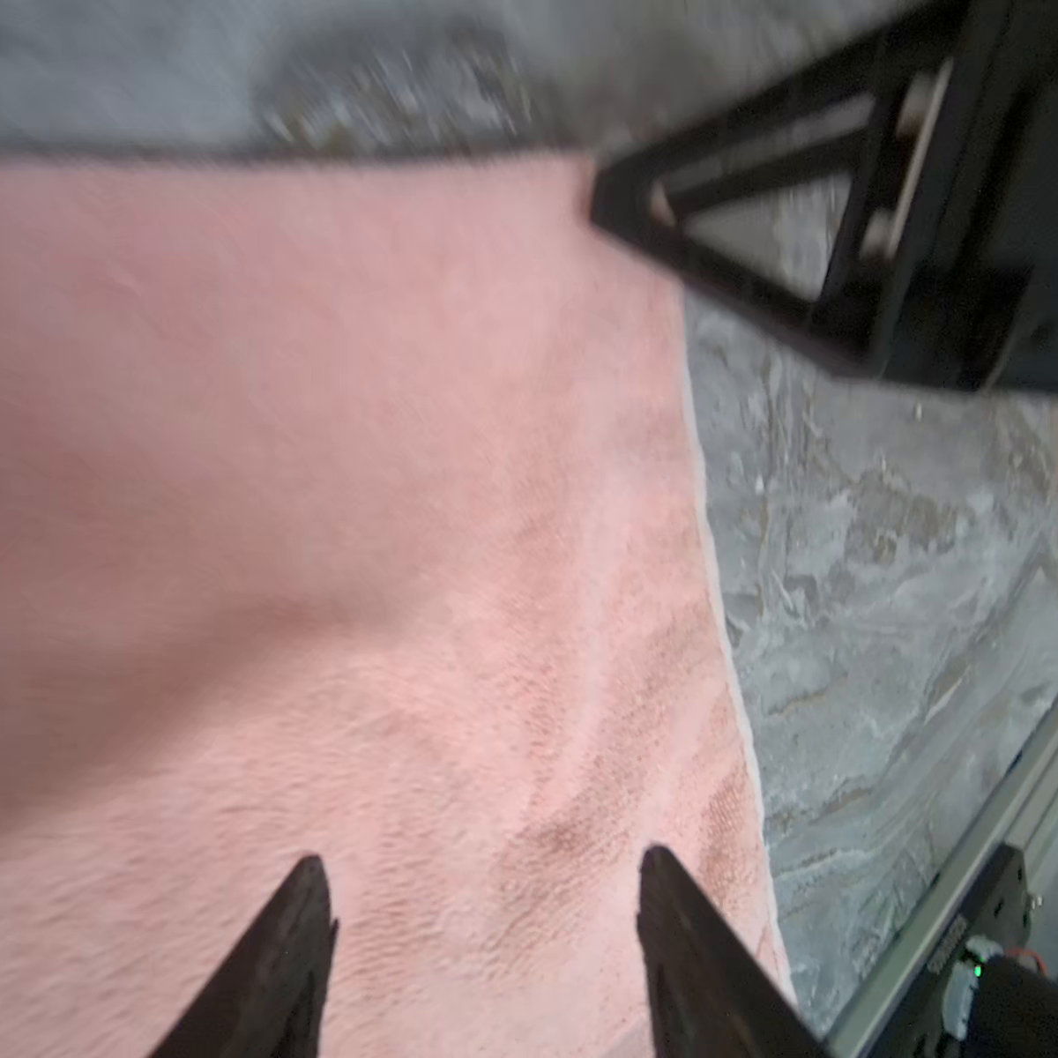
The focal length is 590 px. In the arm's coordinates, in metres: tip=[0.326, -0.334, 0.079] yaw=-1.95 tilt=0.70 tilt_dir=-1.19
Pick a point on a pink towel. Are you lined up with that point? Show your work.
Pink towel: at (186, 553)
Going straight down, the gripper lands at: (339, 759)
Error right in the image ≈ -0.036 m
Error up in the image ≈ 0.049 m
Image right, in the arm's axes = (cos(yaw), sin(yaw)) = (cos(-1.95), sin(-1.95)) = (-0.370, -0.929)
Image up, in the arm's axes = (-sin(yaw), cos(yaw)) = (0.929, -0.370)
Move = error right * image right + error up * image up = -0.036 * (-0.370, -0.929) + 0.049 * (0.929, -0.370) = (0.059, 0.015) m
Target = tip + move = (0.326, -0.334) + (0.059, 0.015) = (0.385, -0.319) m
Length of the move = sqrt(0.059^2 + 0.015^2) = 0.061 m
Lined up (within 0.02 m)? 0.061 >= 0.02, so no
